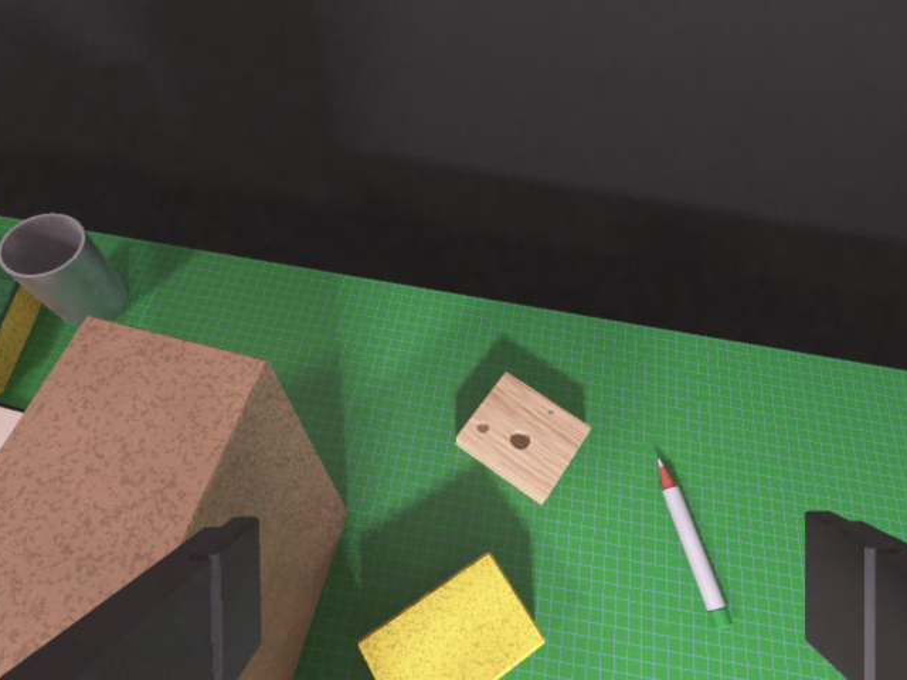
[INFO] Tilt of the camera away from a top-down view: 29 deg
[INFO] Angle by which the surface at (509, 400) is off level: 0 deg
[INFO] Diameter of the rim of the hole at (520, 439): 0.6 inches
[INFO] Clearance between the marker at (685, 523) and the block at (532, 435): 2.3 inches
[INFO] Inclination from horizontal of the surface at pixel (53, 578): 0 deg
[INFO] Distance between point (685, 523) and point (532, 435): 5.1 inches
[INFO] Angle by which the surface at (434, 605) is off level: 0 deg
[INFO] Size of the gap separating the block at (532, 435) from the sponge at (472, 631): 2.3 inches
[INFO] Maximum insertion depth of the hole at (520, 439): 0.6 inches
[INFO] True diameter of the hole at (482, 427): 0.4 inches
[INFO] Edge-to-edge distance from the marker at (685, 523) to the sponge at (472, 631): 4.9 inches
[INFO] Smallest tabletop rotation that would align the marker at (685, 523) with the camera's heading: 17 deg
